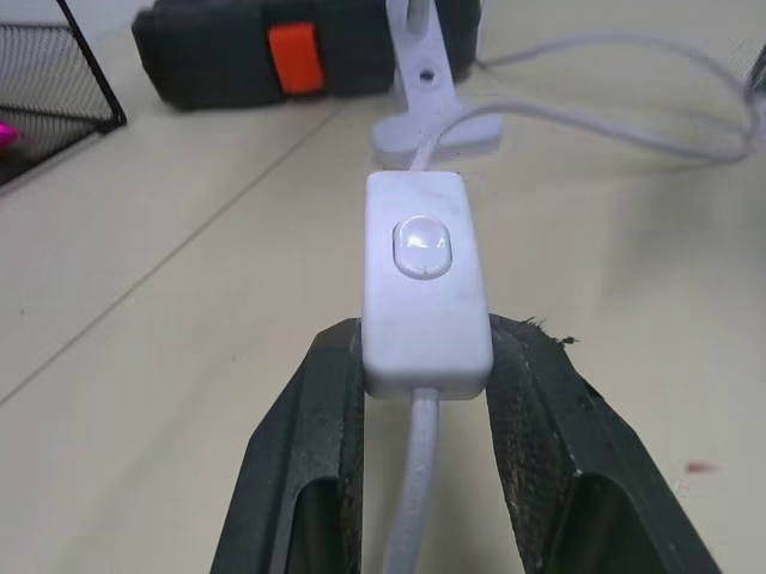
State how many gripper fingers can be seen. There are two gripper fingers.
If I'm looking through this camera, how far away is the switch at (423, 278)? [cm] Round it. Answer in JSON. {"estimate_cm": 9}
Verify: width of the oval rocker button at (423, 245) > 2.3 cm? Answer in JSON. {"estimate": false}
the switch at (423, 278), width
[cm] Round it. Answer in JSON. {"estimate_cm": 2}
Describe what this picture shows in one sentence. A dark two-fingered gripper holds a white inline cord switch above a pale tabletop, with a black object bearing an orange patch and part of a black mesh container in the background.
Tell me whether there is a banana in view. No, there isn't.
